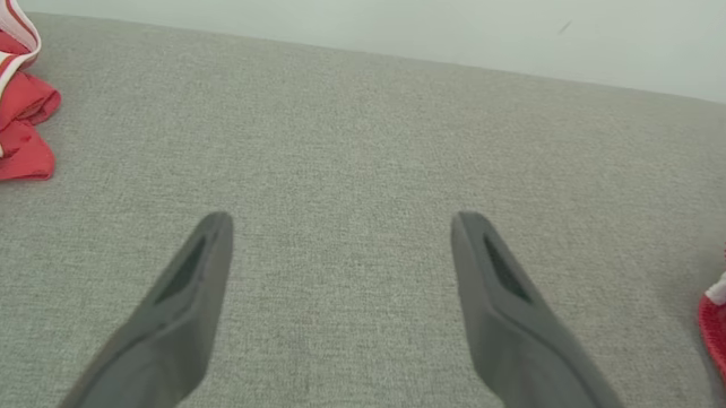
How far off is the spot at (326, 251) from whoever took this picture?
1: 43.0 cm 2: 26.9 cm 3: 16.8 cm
2
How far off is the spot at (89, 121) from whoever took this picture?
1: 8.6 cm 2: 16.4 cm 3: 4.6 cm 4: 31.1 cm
4
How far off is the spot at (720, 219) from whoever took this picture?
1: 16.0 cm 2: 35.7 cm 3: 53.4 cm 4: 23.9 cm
2
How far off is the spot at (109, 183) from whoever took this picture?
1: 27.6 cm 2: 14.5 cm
1
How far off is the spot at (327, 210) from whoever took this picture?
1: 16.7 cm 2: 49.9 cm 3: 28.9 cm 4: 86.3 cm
3
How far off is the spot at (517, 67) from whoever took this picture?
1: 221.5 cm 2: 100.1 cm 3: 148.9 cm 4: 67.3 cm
4
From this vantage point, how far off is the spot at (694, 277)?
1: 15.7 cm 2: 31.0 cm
2
